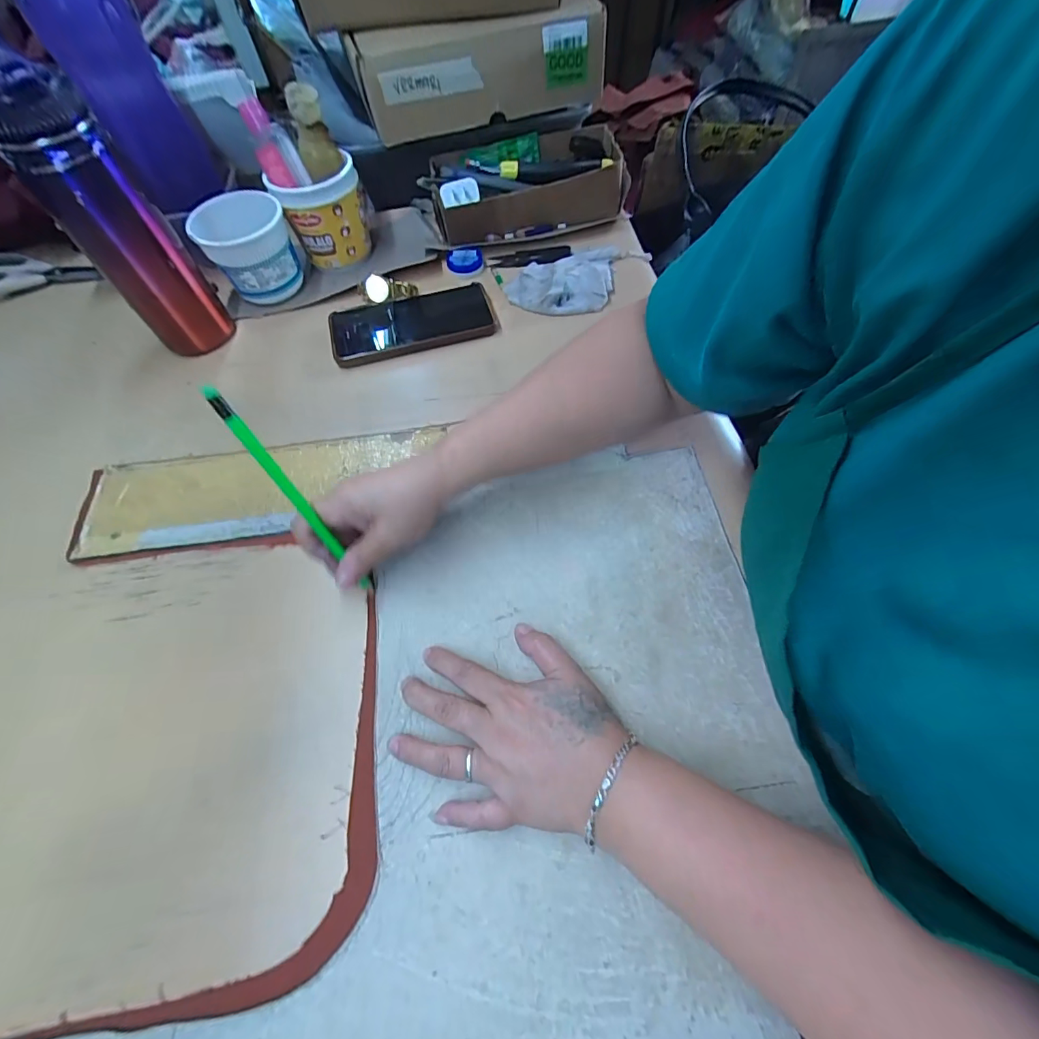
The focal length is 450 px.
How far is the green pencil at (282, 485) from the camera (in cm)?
28.3
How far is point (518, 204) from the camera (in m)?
0.507
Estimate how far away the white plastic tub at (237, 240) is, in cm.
48.8
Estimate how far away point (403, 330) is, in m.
0.471
